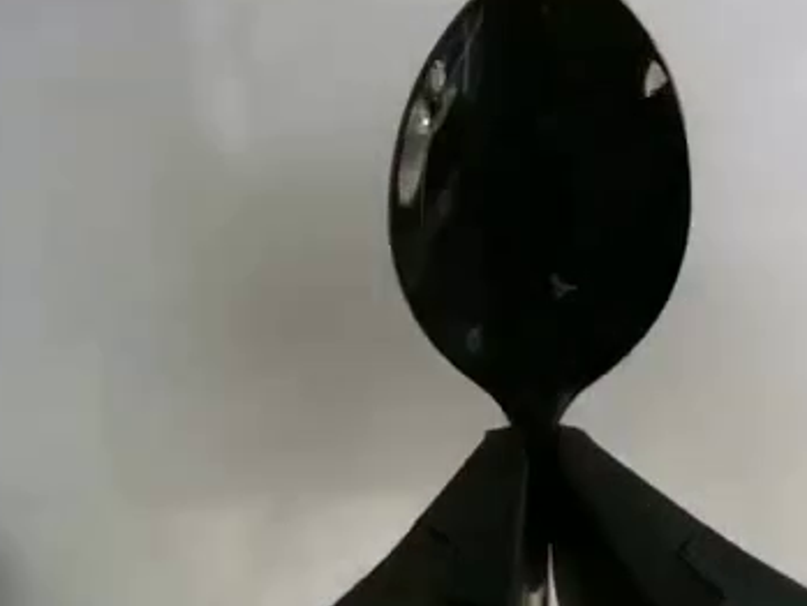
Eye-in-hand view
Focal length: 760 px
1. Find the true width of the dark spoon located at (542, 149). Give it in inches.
The estimated width of the dark spoon located at (542, 149) is 1.8 inches.
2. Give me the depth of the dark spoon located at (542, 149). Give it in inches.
The distance between the lens and the dark spoon located at (542, 149) is 3.7 inches.
